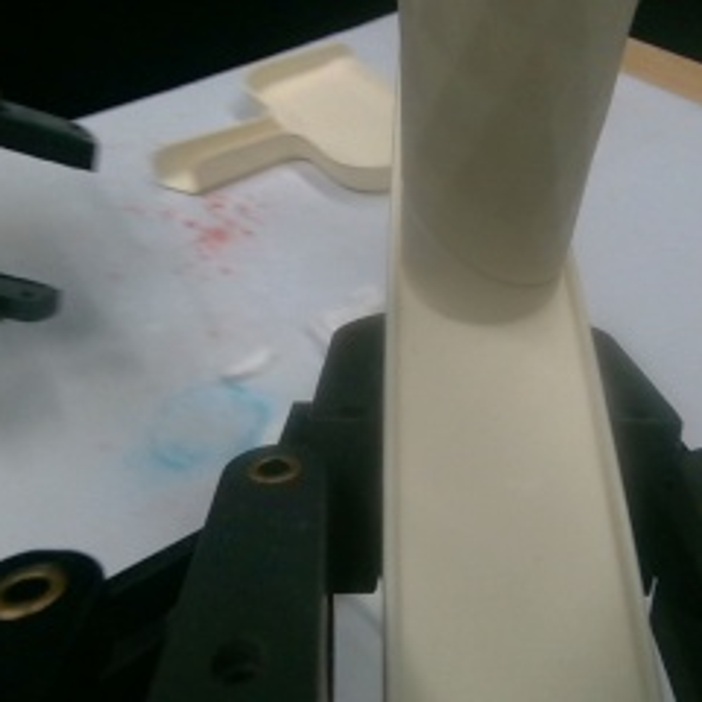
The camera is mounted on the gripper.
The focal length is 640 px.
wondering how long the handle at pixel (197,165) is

around 8.4 centimeters

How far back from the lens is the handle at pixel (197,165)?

around 36.8 centimeters

